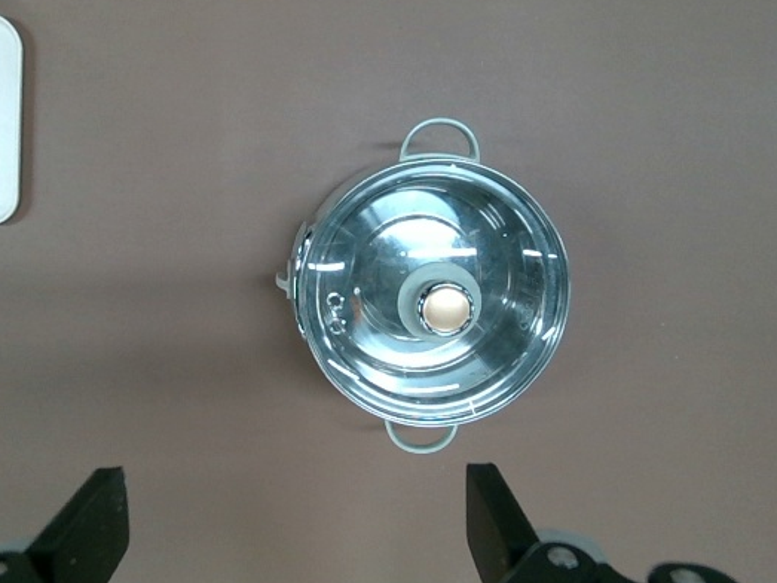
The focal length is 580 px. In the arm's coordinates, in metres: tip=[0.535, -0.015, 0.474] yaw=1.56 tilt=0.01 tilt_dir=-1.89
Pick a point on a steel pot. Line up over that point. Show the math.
Steel pot: at (425, 281)
Going straight down, the gripper lands at: (322, 285)
Offset right in the picture ~ 0.086 m
Offset up in the picture ~ 0.010 m
Picture right, in the arm's axes = (cos(yaw), sin(yaw)) = (cos(1.56), sin(1.56)) = (0.011, 1.000)
Picture up, in the arm's axes = (-sin(yaw), cos(yaw)) = (-1.000, 0.011)
Move = offset right * picture right + offset up * picture up = 0.086 * (0.011, 1.000) + 0.010 * (-1.000, 0.011) = (-0.009, 0.086) m
Goal = tip + move = (0.535, -0.015) + (-0.009, 0.086) = (0.526, 0.071) m
Length of the move = sqrt((-0.009)**2 + 0.086**2) = 0.086 m
Lined up before moving (within 0.02 m)? 0.086 >= 0.02, so no
